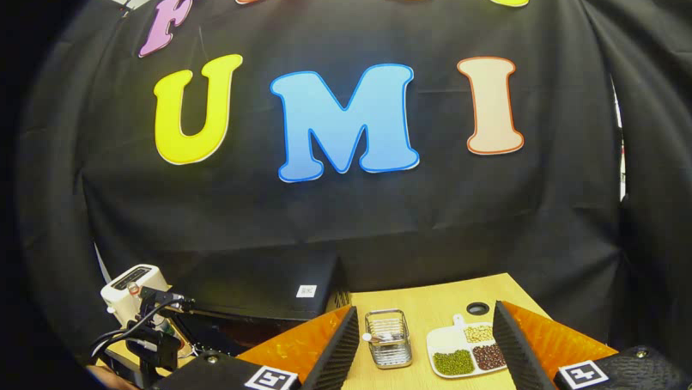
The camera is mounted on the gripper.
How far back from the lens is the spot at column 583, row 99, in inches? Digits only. 19.5
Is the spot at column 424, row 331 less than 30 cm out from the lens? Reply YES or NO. NO
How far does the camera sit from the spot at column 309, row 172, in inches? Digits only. 26.1
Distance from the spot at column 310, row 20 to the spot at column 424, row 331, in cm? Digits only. 89.1
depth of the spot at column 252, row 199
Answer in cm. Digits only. 68.8
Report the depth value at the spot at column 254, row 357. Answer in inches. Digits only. 3.6
